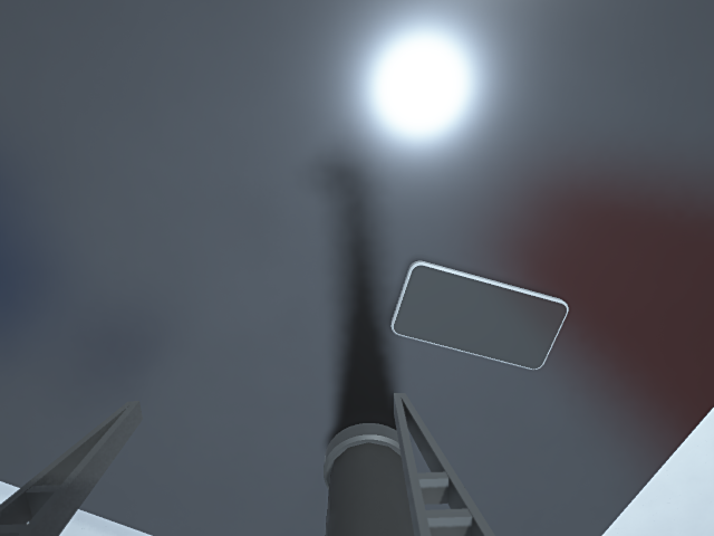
Operator: Is the phone near 478,315 leftwards compared to the claw?
Robot: no
Operator: Is point 26,344 leftward or rightward of the gripper?
Robot: left
Operator: Under 7 inches from my fingertips to point 515,440?
Robot: no
Operator: Point 355,149 - right of the hand or not?
Robot: yes
Operator: In the wrist camera's image, what's the vertical gap between point 355,149 and the gripper's pointing direction in inches?
Robot: Estimate: 2.4 inches up.
Operator: Could you estimate how far point 355,149 is from the camera in inches?
Robot: About 13.5 inches from the camera.
Operator: How far forward until the jaws are level with point 26,344 in inches?
Robot: Still 10.6 inches.
